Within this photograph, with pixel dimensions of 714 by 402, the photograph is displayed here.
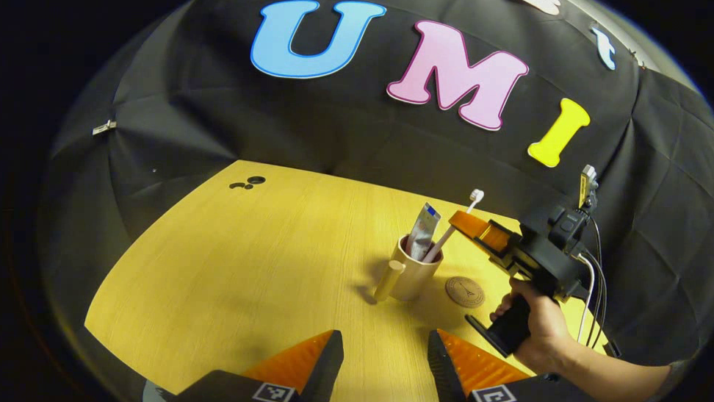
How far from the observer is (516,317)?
18.6 cm

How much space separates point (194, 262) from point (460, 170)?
2.443 ft

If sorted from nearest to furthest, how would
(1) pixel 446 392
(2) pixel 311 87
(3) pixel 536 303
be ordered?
(1) pixel 446 392 < (3) pixel 536 303 < (2) pixel 311 87

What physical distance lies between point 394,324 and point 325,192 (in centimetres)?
44.9

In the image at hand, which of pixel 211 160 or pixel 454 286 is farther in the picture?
pixel 211 160

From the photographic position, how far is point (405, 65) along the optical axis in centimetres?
51.6

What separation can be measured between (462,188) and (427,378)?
0.645 meters

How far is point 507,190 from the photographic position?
0.699 metres

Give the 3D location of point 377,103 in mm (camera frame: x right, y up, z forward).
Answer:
(47, 303, 588)

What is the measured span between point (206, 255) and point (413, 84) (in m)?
0.651

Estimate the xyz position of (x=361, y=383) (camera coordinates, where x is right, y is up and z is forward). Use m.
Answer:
(-0.005, -0.261, 0.214)

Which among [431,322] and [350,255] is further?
[350,255]

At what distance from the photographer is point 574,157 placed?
0.570m

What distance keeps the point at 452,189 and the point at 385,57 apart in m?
0.509

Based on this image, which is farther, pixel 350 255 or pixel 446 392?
pixel 350 255

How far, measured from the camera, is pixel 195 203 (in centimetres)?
49.9

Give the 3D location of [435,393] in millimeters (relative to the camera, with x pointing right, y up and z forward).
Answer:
(97, -294, 202)

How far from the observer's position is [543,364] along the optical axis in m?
0.128

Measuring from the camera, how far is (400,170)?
71.3cm

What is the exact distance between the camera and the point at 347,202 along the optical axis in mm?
632

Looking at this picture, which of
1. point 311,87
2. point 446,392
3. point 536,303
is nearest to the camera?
point 446,392

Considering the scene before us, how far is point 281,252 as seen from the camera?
0.418 meters

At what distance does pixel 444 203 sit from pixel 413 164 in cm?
19.0
